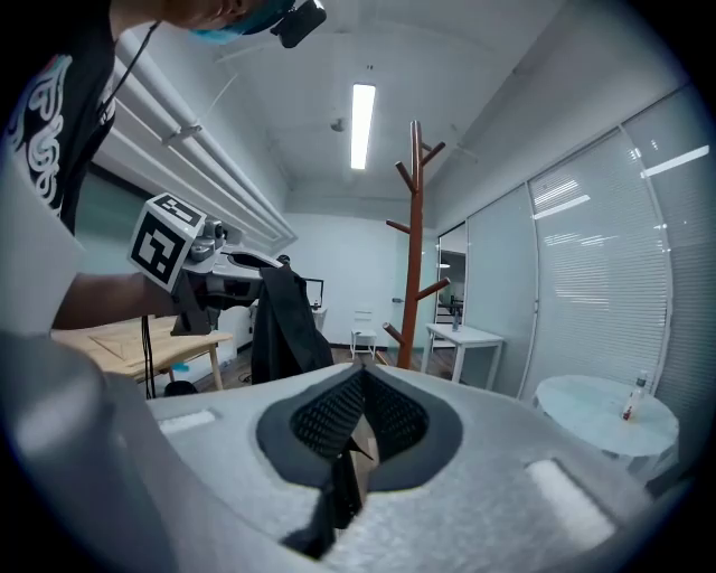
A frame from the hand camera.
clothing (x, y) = column 280, row 326
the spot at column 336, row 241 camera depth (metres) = 3.19
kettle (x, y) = kettle not found
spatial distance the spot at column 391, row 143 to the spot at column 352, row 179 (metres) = 1.18
